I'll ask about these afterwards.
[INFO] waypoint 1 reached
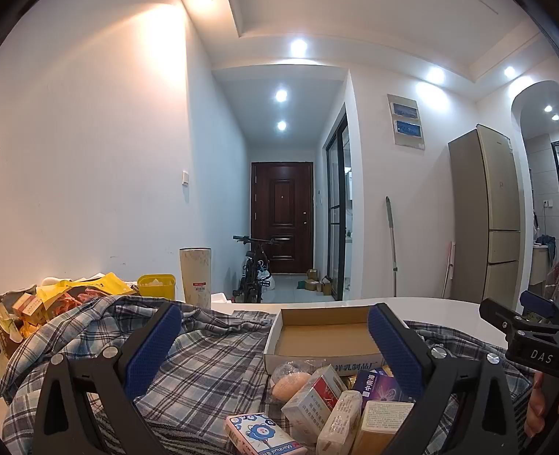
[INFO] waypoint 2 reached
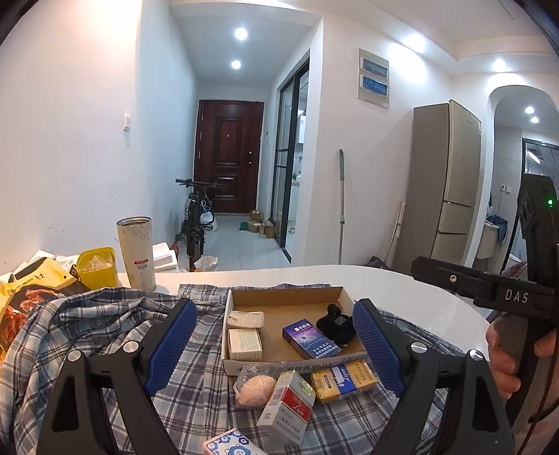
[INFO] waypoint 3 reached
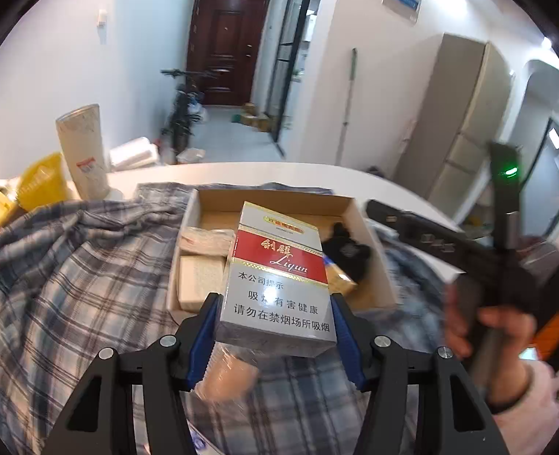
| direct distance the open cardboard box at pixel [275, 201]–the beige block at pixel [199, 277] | 17 cm |
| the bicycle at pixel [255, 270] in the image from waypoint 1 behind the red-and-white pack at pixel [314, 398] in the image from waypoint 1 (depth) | 240 cm |
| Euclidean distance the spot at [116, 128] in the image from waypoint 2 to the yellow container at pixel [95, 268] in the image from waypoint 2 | 94 cm |
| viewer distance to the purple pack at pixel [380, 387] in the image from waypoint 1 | 19 cm |
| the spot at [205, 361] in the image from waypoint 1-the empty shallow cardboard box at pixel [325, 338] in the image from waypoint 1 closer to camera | the spot at [205, 361] in the image from waypoint 1 |
